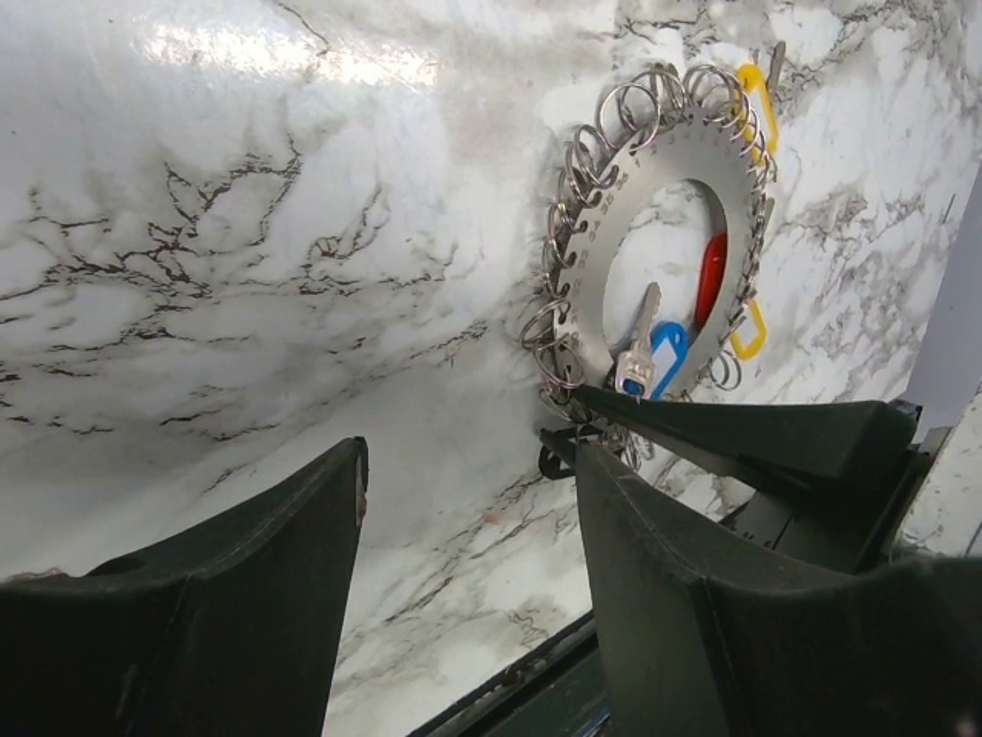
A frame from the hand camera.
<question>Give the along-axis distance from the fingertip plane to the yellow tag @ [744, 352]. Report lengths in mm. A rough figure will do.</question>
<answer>155 millimetres</answer>
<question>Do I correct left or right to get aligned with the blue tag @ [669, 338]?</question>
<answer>right</answer>
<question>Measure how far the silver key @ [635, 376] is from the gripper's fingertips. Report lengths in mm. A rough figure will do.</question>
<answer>130 millimetres</answer>
